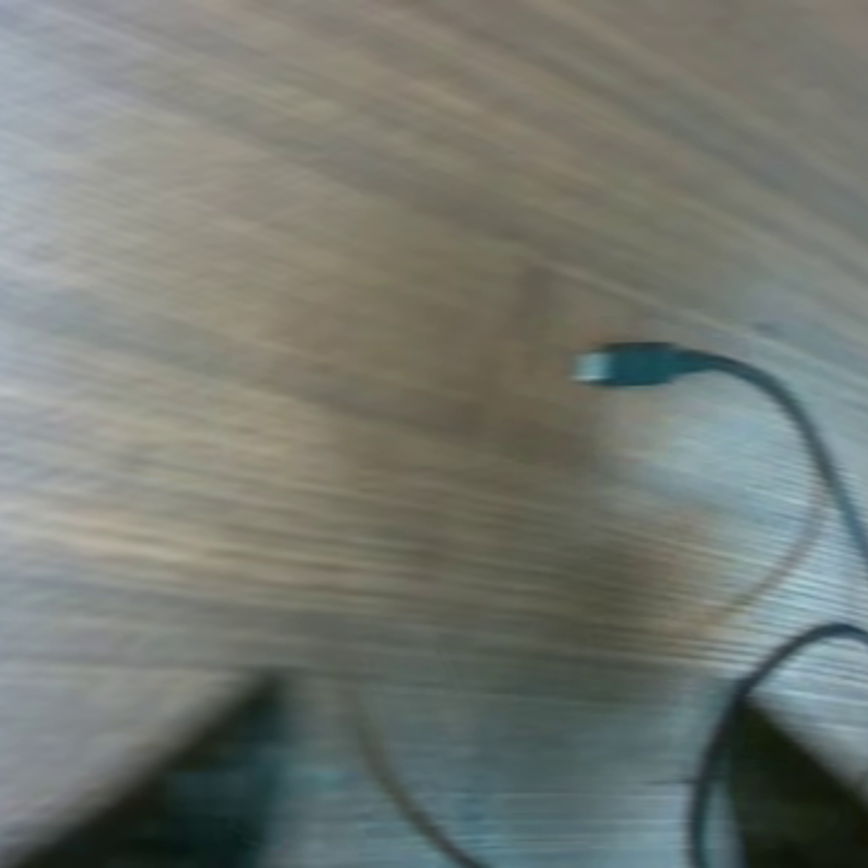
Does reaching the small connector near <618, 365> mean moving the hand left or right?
Right.
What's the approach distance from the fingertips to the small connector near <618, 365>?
Approx. 0.140 metres.
